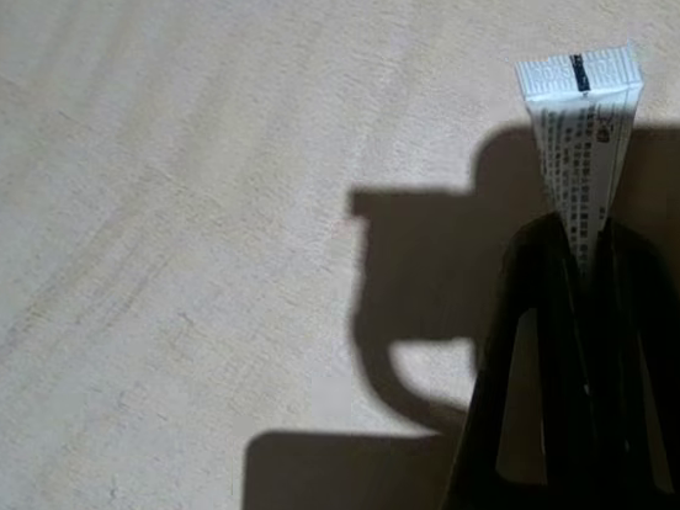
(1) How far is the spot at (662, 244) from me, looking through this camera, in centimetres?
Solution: 11.0cm
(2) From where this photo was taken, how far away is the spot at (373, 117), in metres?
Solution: 0.121m
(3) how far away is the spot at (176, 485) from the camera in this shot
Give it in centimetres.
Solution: 12.8cm
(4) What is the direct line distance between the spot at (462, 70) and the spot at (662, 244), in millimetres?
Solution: 39mm
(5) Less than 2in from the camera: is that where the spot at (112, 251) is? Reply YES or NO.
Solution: NO
